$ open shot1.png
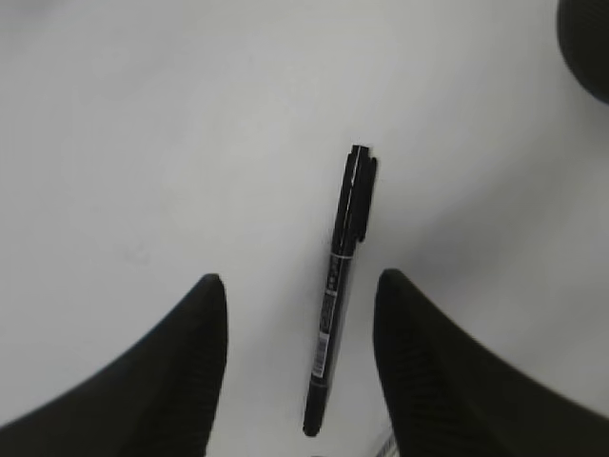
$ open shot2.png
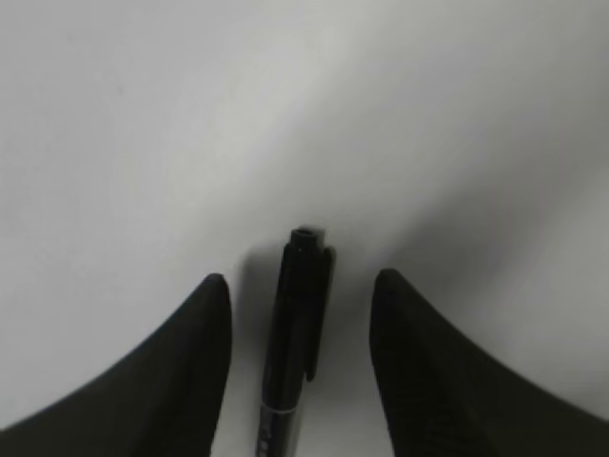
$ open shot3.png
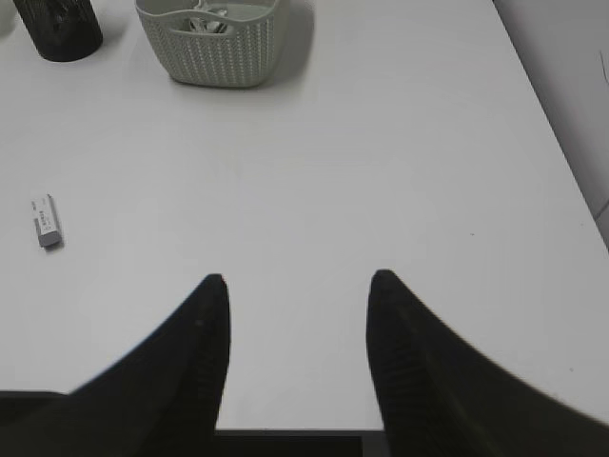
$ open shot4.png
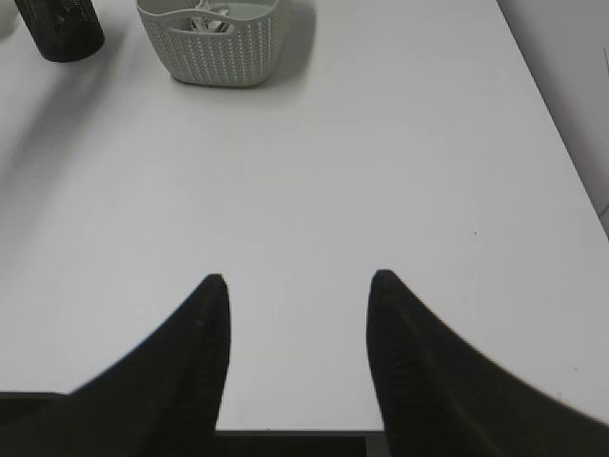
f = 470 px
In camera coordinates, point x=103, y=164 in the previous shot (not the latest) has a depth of 45.6 centimeters.
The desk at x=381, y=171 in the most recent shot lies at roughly 44.5 centimeters from the camera.
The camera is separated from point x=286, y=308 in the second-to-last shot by 36.1 centimeters.
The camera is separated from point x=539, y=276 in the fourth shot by 37.6 centimeters.
